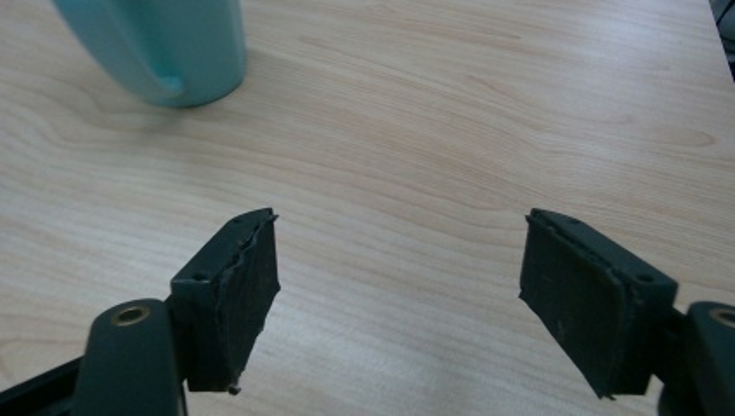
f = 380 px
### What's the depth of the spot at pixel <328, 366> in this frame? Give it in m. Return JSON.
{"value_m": 0.138}

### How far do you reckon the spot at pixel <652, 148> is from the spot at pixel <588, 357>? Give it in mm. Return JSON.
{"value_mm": 183}

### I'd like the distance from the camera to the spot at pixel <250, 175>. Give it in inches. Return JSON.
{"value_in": 7.4}

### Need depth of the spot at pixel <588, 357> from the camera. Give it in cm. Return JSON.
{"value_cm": 7.5}

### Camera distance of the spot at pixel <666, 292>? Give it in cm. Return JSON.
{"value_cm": 6.4}

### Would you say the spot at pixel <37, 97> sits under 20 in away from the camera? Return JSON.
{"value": true}

